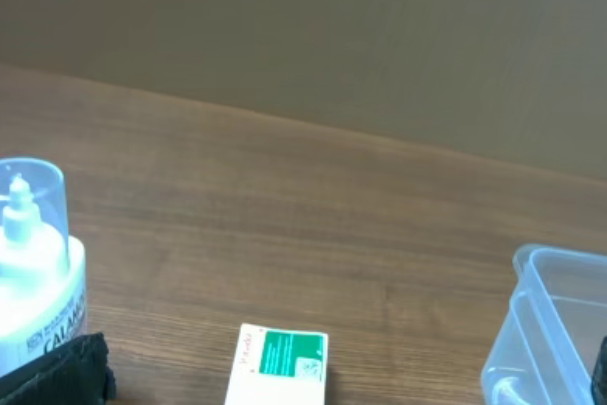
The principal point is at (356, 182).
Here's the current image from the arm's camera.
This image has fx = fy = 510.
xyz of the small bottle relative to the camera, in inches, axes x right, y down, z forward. (-4.9, 1.9, 7.3)
